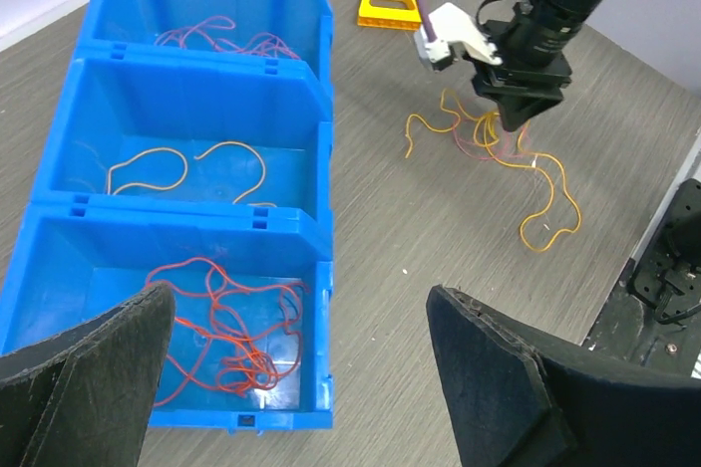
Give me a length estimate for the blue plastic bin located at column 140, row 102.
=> 243 millimeters
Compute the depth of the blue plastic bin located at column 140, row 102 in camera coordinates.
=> 422 millimeters
